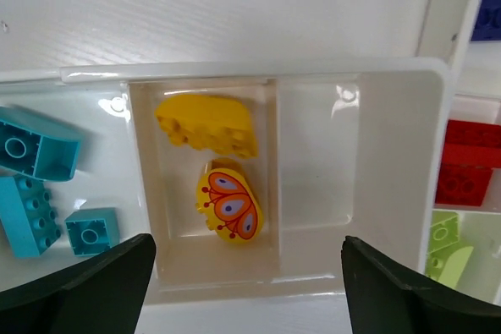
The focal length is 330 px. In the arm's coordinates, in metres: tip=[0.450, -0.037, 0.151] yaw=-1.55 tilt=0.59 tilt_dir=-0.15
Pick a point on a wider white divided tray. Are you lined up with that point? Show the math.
Wider white divided tray: at (239, 72)
Where the gripper would land: (233, 189)
Offset right in the image ≈ 0.002 m
Offset up in the image ≈ 0.075 m
Image right, in the arm's axes = (cos(yaw), sin(yaw)) = (cos(-1.55), sin(-1.55)) = (0.021, -1.000)
Image up, in the arm's axes = (-sin(yaw), cos(yaw)) = (1.000, 0.021)
Move = offset right × image right + offset up × image up = 0.002 × (0.021, -1.000) + 0.075 × (1.000, 0.021) = (0.075, 0.000) m
Target = tip + move = (0.450, -0.037) + (0.075, 0.000) = (0.525, -0.037) m
Distance to move = √(0.075² + 0.000²) = 0.075 m
Lined up (within 0.02 m)? 0.075 ≥ 0.02, so no
